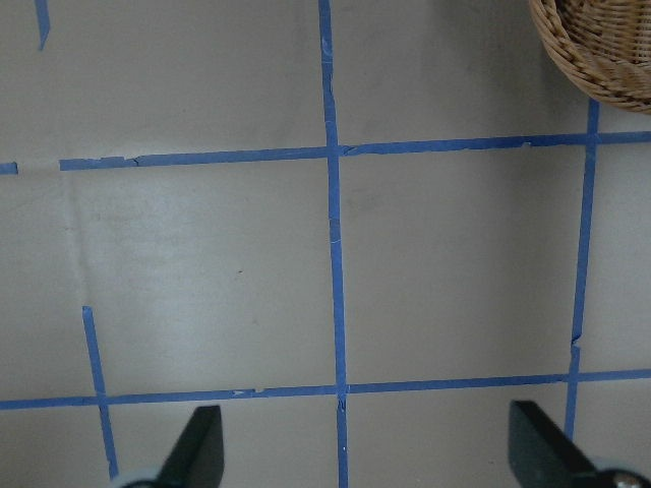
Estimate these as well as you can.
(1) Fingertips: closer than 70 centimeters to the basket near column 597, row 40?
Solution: yes
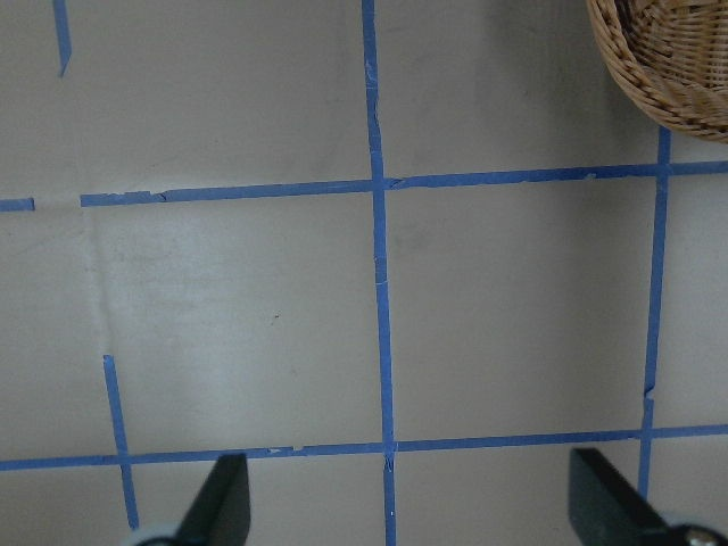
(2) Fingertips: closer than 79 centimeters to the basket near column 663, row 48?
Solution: yes
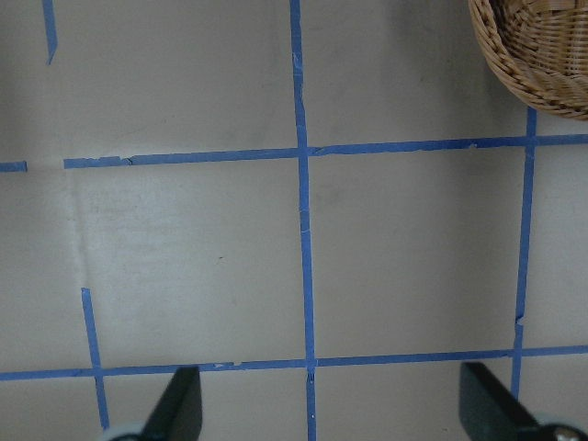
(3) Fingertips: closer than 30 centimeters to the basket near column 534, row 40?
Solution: no
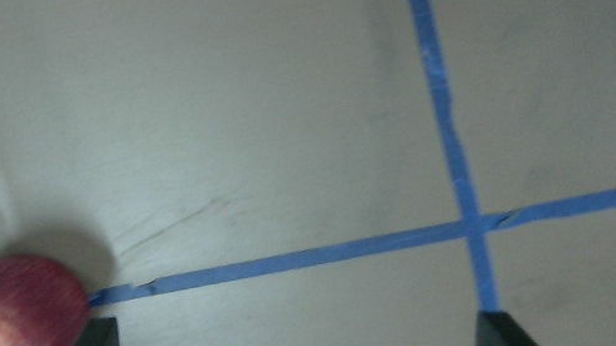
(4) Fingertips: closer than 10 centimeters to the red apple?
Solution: no
